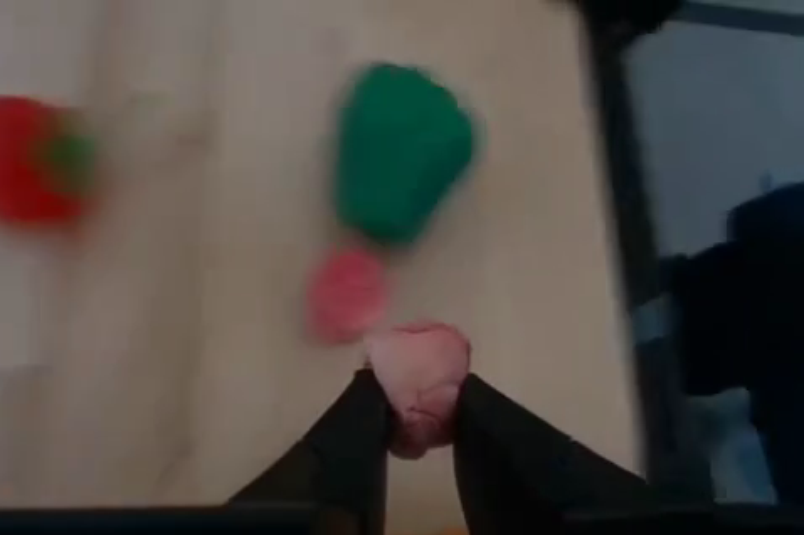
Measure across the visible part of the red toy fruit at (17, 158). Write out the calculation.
Actual size ~ 3.8 cm
Opposite edges: (10, 223), (25, 98)
Size in the image = sqrt((25 - 10)**2 + (223 - 98)**2) = 126 px
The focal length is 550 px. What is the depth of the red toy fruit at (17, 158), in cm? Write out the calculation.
Depth = focal length * actual size / size in the image = 550 * 3.8 / 126 = 16.6 cm
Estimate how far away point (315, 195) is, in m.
0.20
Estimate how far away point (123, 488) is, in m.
0.16
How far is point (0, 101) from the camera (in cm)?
16.0
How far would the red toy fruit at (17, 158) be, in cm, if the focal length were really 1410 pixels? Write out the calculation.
Depth = focal length * actual size / size in the image = 1410 * 3.8 / 126 = 42.5 cm
